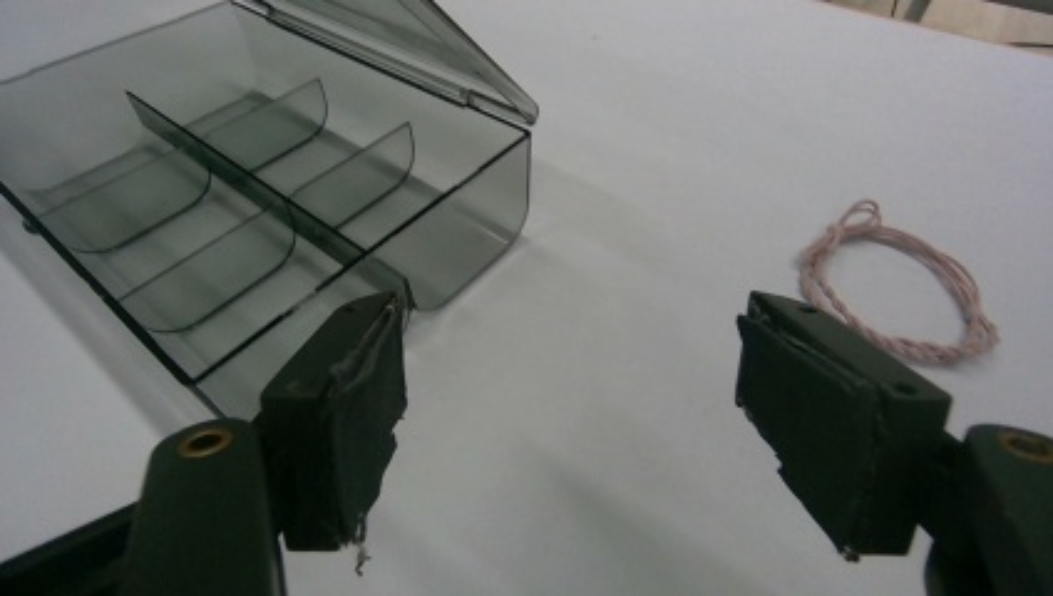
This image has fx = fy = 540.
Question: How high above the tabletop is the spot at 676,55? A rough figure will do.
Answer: 0 centimetres

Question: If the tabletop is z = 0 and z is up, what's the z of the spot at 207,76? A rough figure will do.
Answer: 2 centimetres

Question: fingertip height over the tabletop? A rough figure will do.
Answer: 6 centimetres

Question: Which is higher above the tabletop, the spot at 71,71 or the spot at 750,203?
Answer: The spot at 71,71

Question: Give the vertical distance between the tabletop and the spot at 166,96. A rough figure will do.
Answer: 2 centimetres

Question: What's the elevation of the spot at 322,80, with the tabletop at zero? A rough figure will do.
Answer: 3 centimetres

